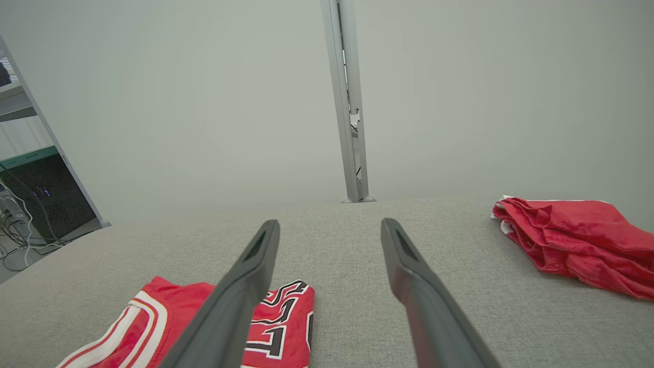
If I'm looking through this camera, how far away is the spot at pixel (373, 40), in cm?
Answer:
59.7 cm
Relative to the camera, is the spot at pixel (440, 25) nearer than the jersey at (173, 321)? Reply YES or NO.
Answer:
NO
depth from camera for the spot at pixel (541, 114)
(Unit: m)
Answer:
0.587 m
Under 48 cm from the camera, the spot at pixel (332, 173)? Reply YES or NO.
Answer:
NO
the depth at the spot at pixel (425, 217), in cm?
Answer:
38.2 cm
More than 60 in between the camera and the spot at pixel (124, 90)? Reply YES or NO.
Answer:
NO
